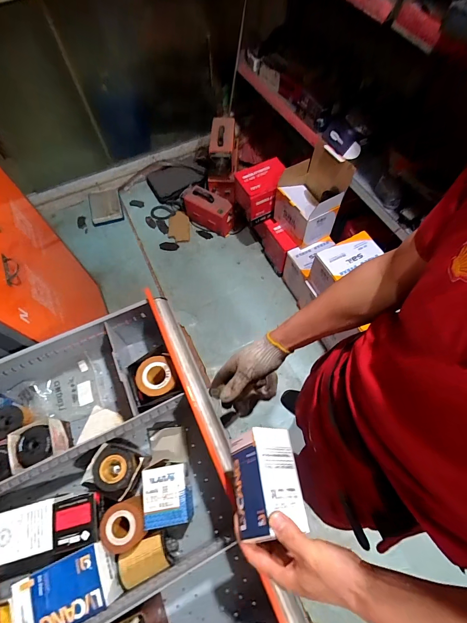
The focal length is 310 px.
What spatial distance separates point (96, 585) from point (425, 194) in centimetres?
143.8

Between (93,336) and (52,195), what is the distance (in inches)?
69.90

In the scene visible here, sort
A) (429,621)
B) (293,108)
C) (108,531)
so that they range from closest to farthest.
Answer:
(429,621)
(108,531)
(293,108)

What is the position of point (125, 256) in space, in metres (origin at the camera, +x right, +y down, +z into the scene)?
(-0.643, -0.324, 1.849)

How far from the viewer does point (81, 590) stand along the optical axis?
0.48m

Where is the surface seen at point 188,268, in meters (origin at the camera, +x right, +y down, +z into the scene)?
(-0.260, -0.245, 1.794)

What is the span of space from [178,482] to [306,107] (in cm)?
160.5

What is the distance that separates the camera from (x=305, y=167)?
1461 mm

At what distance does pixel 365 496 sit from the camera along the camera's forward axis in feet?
1.46

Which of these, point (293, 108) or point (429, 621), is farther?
point (293, 108)

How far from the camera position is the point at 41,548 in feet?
1.69

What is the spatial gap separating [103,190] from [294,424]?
187.7cm

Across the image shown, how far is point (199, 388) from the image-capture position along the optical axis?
60.6cm

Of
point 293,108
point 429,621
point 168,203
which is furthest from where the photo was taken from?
point 168,203

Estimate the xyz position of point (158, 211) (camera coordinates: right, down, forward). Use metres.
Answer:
(-0.495, -0.660, 2.046)

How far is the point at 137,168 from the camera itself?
208.0 cm

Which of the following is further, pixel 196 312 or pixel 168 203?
pixel 168 203

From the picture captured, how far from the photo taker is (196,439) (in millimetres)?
647

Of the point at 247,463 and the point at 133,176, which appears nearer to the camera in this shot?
the point at 247,463

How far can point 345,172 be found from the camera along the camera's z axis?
4.413 feet

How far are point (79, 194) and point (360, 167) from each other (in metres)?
1.72

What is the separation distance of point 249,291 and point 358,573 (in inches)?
58.77

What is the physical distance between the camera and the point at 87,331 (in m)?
0.63
